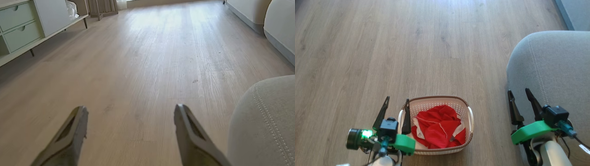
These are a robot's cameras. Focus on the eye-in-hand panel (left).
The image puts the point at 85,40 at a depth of 2.16 m.
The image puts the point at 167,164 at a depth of 0.74 m.
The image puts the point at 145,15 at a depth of 2.84 m.
